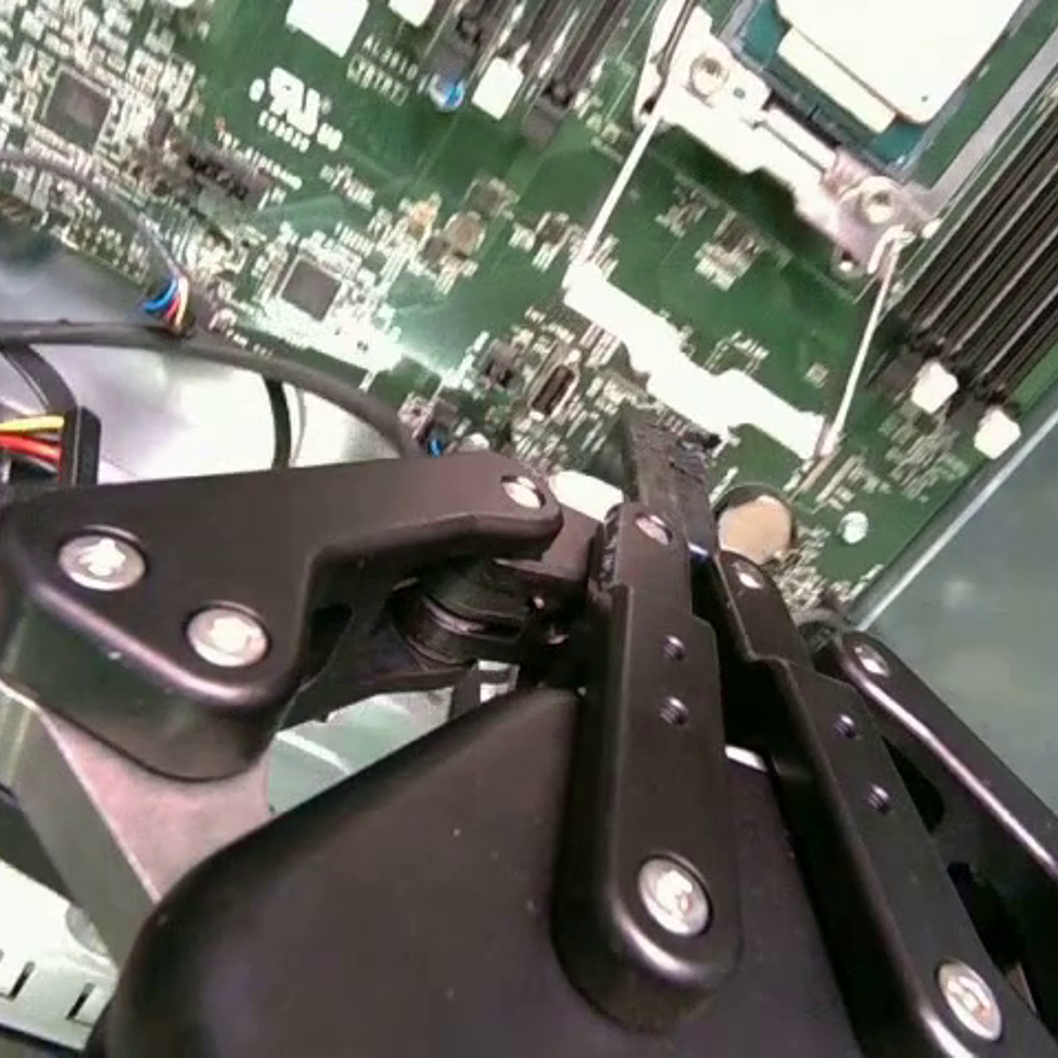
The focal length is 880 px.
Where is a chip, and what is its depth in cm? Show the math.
Pixel: (309, 287)
Opposite edges: (286, 275), (333, 303)
Size in the image = √((333 - 286)² + (303 - 275)²) = 55 px
Actual size ≈ 1.2 cm
Depth = focal length · actual size / size in the image = 880 · 1.2 / 55 = 19.2 cm
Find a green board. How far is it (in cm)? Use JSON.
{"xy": [382, 175], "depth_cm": 19.0}
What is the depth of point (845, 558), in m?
0.235
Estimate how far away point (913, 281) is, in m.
0.203
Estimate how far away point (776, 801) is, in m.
0.092
